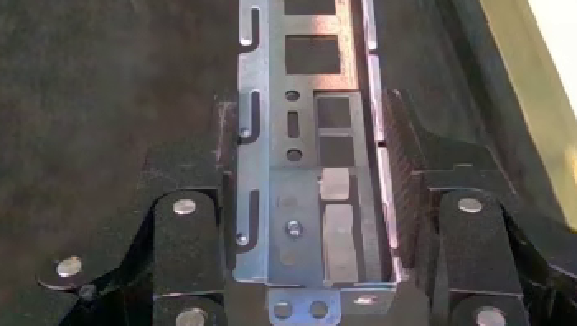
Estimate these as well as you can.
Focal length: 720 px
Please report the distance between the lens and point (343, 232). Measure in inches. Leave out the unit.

5.7

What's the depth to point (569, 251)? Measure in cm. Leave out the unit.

11.2

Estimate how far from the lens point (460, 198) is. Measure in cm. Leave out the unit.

12.2

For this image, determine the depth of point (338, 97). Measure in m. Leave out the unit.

0.158

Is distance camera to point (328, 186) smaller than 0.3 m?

Yes.

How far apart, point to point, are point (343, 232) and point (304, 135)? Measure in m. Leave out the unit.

0.023

